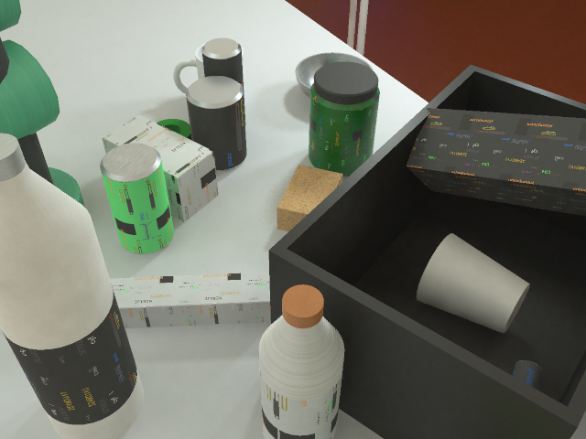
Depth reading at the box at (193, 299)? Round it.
65 cm.
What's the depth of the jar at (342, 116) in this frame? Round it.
78 cm.
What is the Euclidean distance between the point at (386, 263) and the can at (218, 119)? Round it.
28 cm.
